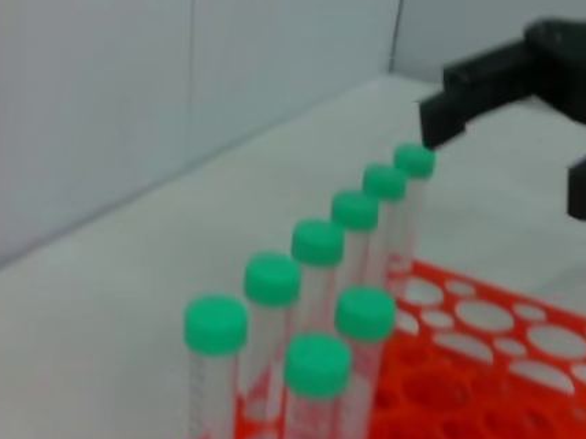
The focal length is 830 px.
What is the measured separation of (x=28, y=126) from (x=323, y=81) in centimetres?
38.6

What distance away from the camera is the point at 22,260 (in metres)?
0.508

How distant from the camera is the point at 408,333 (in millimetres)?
408

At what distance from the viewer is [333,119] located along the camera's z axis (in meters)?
0.796

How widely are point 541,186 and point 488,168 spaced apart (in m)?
0.048

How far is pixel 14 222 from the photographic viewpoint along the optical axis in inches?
19.89

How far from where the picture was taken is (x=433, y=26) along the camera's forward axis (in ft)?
2.994

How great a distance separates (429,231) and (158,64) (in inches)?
8.85

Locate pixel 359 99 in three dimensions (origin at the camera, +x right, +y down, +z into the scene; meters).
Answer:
(0.068, -0.123, 0.856)

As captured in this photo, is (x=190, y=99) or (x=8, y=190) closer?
(x=8, y=190)

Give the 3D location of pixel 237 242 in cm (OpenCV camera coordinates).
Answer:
(-3.7, 1.6, 55.7)

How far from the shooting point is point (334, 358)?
0.254 metres

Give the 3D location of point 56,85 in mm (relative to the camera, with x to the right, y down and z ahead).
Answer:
(-140, -80, 497)

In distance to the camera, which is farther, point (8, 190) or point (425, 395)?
point (8, 190)

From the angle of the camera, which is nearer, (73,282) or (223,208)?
(73,282)

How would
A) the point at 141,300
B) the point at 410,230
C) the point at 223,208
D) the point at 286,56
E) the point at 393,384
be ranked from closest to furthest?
the point at 393,384
the point at 410,230
the point at 141,300
the point at 223,208
the point at 286,56

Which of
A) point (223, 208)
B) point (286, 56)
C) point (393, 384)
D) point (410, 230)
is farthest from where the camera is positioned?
point (286, 56)

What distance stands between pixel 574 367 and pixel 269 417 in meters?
0.147

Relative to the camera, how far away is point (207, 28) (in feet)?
2.013

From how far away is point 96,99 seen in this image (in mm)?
532

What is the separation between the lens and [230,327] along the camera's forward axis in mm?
262

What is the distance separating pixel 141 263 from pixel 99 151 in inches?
3.37

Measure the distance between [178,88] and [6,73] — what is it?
0.539ft
